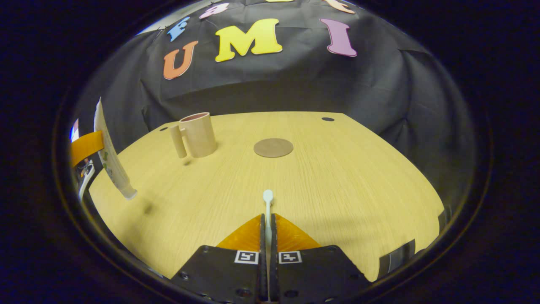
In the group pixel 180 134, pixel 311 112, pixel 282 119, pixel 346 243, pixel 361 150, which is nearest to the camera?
pixel 346 243

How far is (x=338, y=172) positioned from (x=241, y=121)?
436mm

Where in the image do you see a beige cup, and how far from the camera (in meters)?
(197,134), 0.259 meters

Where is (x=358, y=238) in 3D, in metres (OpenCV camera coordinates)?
(0.104, 0.112, 0.106)

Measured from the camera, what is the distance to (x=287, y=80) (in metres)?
0.54

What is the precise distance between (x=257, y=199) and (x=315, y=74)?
2.084 feet

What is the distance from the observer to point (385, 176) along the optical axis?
18.8 centimetres

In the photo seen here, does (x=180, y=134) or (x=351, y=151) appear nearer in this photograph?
(x=180, y=134)

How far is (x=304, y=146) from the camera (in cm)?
31.2

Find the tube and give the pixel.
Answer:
[110, 156]

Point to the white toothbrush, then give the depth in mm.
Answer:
(268, 203), 161 mm

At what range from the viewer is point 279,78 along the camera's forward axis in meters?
0.54

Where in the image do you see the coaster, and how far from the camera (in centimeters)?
(273,147), 31.0 centimeters

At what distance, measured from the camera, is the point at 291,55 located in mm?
460

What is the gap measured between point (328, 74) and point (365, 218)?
0.65m

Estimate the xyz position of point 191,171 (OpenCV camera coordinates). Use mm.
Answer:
(-165, 36, 242)

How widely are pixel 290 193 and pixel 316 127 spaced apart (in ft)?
1.02

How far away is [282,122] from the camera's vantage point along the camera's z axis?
48.4cm

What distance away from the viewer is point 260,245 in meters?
0.08

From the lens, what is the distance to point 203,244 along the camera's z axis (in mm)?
112

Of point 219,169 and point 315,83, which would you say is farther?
point 315,83
